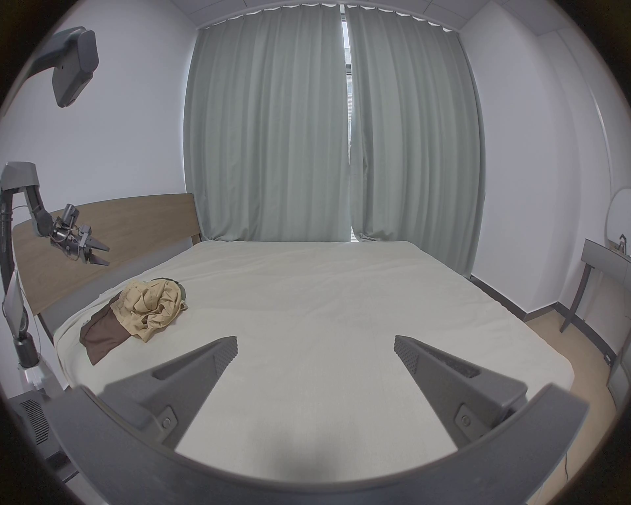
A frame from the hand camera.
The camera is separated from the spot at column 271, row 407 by 25.5 centimeters.
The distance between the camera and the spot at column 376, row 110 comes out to 106.2 centimeters.
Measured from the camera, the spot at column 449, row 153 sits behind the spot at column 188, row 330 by 68.2 centimeters.
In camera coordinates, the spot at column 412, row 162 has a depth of 121.3 centimeters.
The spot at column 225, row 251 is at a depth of 119.9 centimeters.
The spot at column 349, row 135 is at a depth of 120.4 centimeters.
